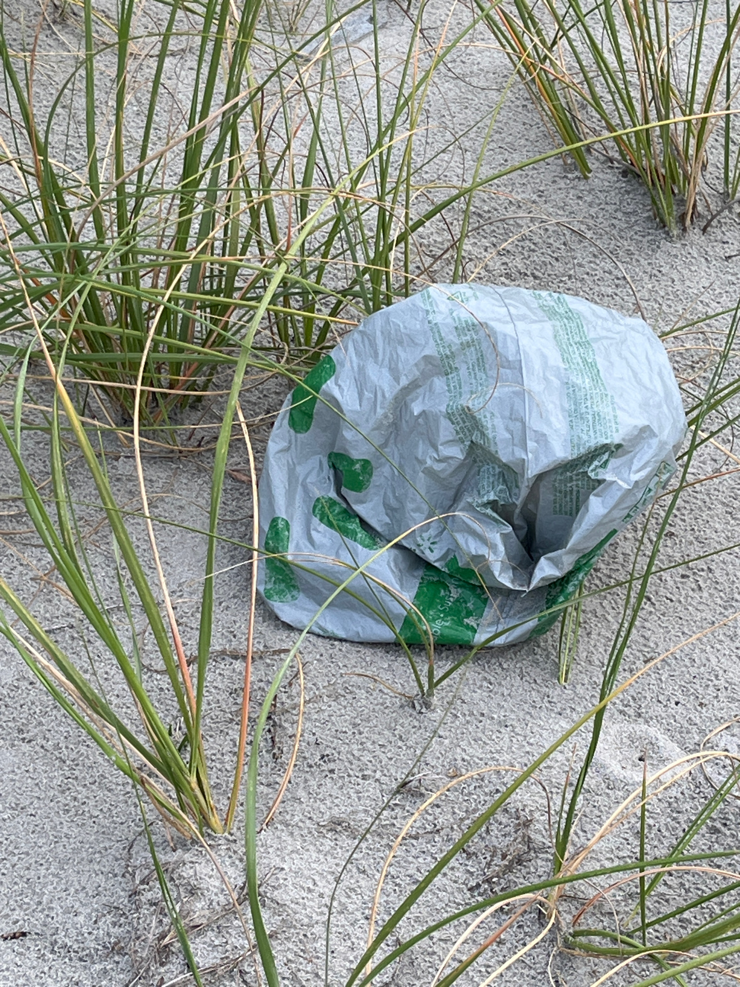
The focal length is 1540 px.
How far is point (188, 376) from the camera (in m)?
1.14
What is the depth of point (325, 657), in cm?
104.4
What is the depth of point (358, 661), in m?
1.04
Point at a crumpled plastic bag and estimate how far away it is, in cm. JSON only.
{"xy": [462, 465], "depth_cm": 106.3}
